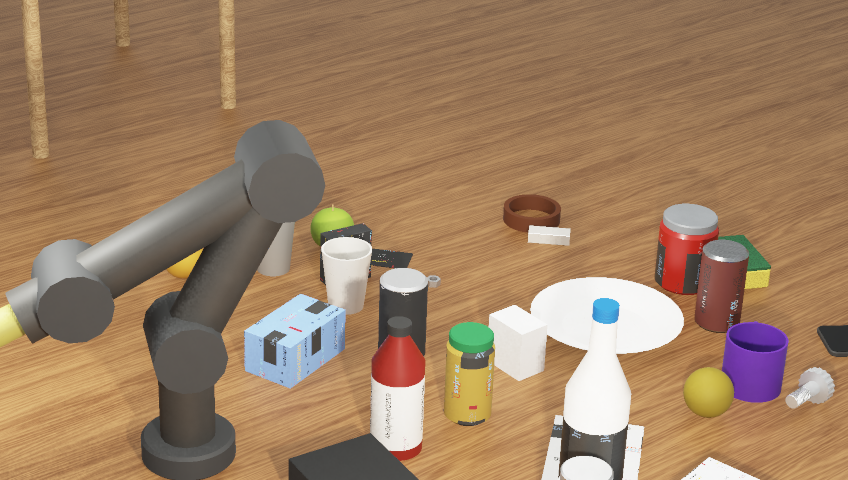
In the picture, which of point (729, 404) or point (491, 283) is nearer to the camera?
point (729, 404)

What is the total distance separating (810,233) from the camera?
9.220ft

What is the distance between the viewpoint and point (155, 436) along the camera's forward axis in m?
2.17

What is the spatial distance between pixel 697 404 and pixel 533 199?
652mm

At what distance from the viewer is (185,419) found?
2.13m

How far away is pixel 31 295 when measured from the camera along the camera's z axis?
2046 millimetres

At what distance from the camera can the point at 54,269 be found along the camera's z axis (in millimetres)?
2047

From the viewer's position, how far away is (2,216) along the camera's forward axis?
9.085ft

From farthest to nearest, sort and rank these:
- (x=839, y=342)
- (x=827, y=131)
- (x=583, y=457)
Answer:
(x=827, y=131) → (x=839, y=342) → (x=583, y=457)

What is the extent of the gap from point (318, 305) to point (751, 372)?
0.60m

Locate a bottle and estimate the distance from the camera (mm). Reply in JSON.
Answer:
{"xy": [398, 391], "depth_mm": 2154}

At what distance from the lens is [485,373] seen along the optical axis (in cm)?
224.2

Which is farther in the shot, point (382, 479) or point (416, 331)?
point (416, 331)

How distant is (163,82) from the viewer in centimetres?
328.4

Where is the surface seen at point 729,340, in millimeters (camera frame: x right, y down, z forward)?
(411, 135, 2344)

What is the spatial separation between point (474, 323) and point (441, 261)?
1.404ft

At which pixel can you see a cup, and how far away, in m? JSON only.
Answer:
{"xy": [346, 272], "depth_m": 2.486}

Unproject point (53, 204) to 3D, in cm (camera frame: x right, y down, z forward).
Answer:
(-59.8, -5.7, 281.3)

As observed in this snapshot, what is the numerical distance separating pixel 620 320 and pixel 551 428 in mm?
306
